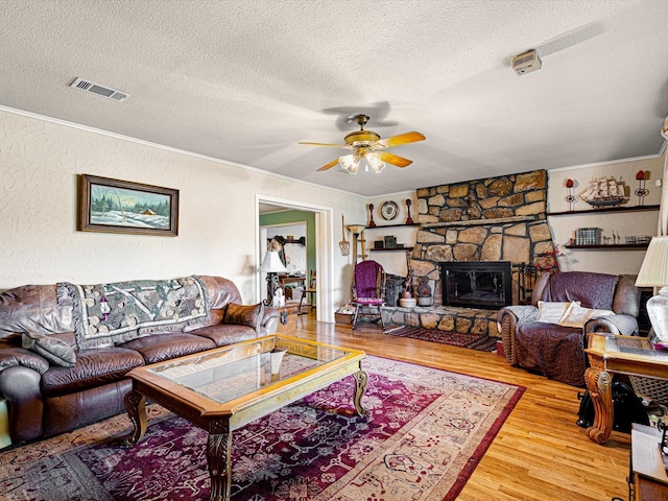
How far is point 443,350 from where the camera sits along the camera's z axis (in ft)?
14.0

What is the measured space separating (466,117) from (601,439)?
2.62 m

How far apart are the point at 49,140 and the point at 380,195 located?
517 cm

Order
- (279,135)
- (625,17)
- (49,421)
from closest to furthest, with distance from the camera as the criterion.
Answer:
(625,17) → (49,421) → (279,135)

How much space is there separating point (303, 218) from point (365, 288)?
8.96 feet

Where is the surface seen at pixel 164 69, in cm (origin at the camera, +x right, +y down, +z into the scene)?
(-114, -121, 224)

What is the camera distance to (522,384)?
3.10 metres

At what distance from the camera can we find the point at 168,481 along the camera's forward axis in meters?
1.78

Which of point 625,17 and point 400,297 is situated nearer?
point 625,17

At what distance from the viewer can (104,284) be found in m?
3.17

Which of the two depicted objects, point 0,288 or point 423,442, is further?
point 0,288

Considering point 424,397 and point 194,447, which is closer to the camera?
point 194,447

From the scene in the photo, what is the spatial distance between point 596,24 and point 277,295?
13.7 ft

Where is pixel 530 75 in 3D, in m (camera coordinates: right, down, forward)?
(1.38, -1.22, 2.34)

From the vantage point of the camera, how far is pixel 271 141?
3600 mm

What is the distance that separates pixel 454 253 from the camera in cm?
583

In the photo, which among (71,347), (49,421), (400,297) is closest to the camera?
(49,421)

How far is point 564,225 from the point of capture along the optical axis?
4.95m

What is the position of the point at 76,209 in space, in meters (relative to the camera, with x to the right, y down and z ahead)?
(-2.42, -0.39, 3.15)

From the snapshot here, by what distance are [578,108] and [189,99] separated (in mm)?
3252

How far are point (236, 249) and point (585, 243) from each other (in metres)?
4.79

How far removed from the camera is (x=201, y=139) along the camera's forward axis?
3533mm

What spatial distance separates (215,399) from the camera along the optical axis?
1.74 meters
